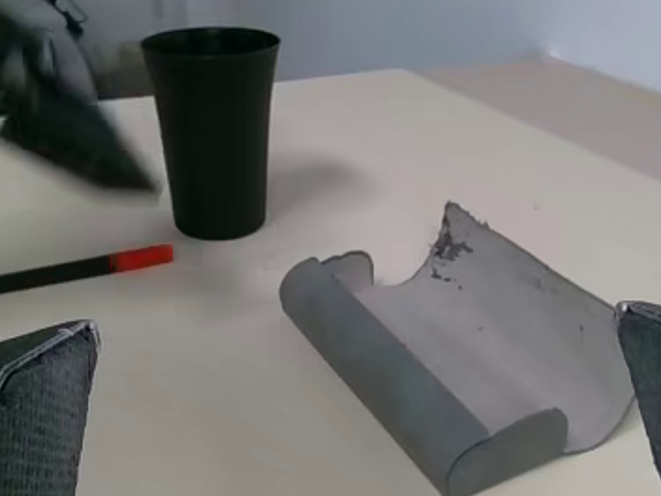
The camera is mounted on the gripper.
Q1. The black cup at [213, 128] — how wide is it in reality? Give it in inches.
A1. about 2.6 in

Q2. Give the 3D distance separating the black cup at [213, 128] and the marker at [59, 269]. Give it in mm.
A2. about 118 mm

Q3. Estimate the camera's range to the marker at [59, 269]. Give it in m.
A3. about 0.421 m

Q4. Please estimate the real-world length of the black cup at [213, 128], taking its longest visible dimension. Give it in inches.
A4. about 5.1 in

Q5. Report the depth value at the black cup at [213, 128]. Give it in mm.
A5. about 417 mm

